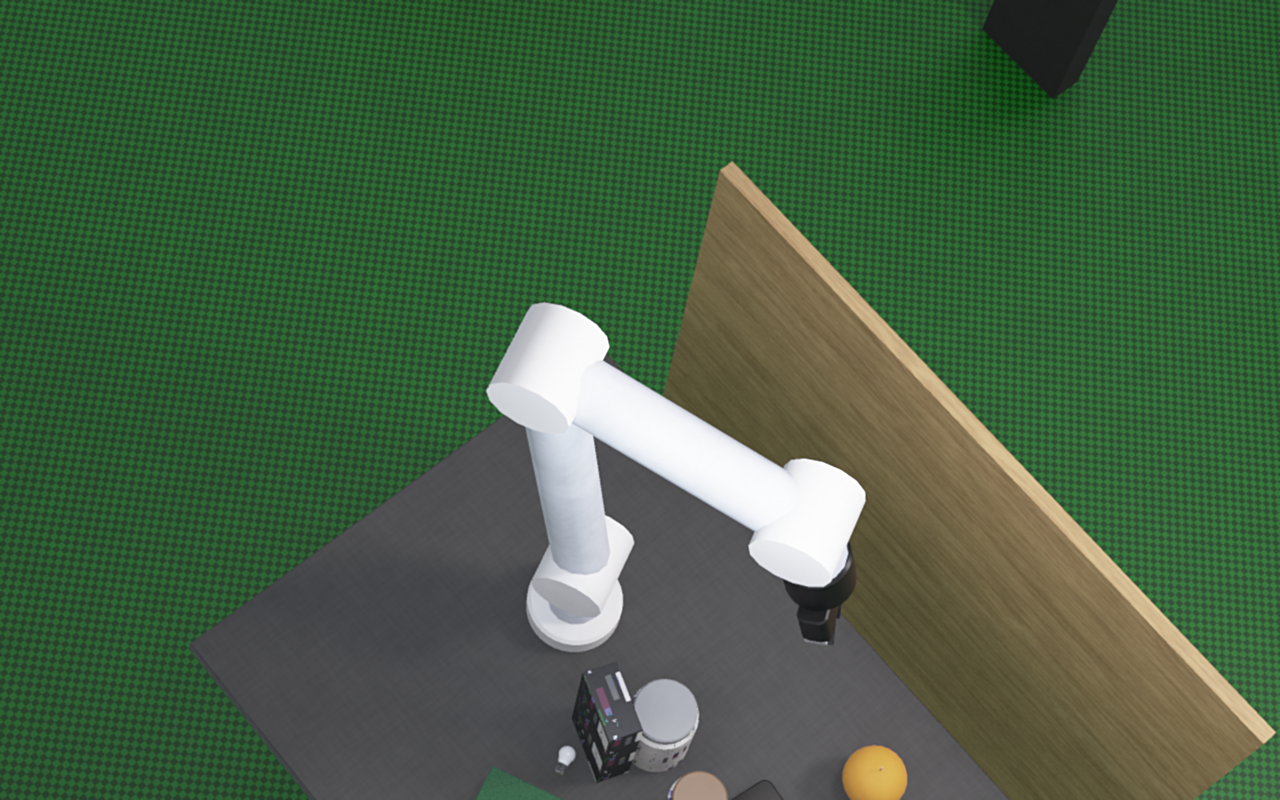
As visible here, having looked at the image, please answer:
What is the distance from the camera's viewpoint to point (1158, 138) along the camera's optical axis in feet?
13.455

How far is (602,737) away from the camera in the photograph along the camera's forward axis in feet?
8.311

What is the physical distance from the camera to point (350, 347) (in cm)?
378.2

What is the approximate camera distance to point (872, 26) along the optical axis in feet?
13.587

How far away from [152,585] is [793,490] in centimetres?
165.4

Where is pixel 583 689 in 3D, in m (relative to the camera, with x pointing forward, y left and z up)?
(2.557, 0.063, -0.323)

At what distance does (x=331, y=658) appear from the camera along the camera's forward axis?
2.694 m

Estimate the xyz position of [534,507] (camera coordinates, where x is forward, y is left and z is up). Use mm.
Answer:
(2797, 129, -131)

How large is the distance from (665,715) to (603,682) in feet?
0.307

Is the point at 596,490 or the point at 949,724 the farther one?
the point at 949,724

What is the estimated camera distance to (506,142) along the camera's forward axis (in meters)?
3.970

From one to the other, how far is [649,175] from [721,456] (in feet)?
5.990

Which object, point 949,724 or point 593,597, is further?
point 949,724

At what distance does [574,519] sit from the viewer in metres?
2.426

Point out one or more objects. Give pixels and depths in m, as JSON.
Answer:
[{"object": "jar", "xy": [664, 724], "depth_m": 2.572}, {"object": "box", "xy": [606, 722], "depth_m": 2.511}]

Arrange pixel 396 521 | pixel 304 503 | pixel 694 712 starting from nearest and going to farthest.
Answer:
pixel 694 712 < pixel 396 521 < pixel 304 503

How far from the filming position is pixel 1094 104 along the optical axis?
4.118 meters

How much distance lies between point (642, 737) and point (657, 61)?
178.1 cm
